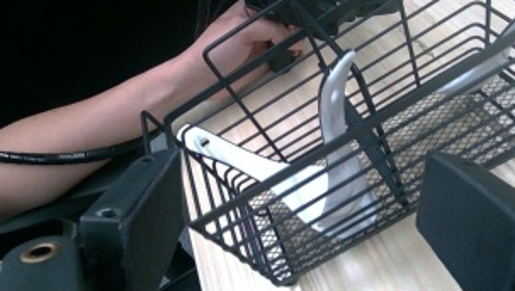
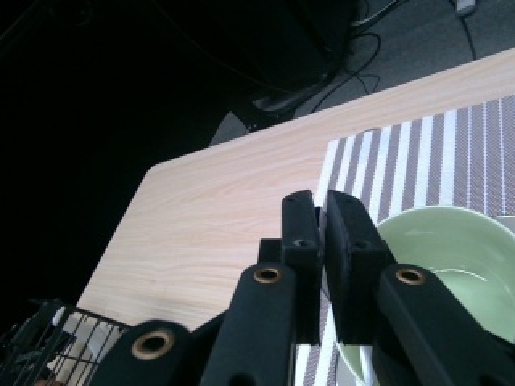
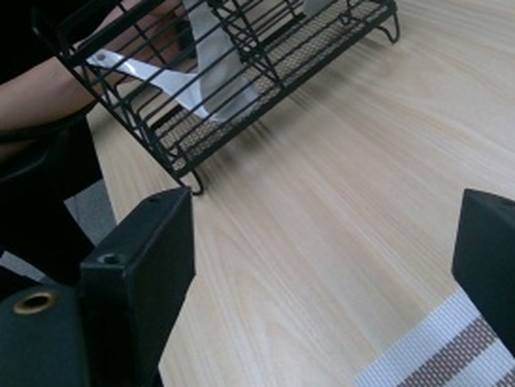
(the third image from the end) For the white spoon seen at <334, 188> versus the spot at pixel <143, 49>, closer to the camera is the white spoon seen at <334, 188>.
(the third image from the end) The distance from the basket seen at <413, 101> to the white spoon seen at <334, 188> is 2 in.
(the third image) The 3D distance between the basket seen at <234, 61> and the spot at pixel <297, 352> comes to 7 in.
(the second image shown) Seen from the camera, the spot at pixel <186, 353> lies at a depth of 2 in.
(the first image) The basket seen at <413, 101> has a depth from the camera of 6 in.
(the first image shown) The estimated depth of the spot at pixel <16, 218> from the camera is 16 in.
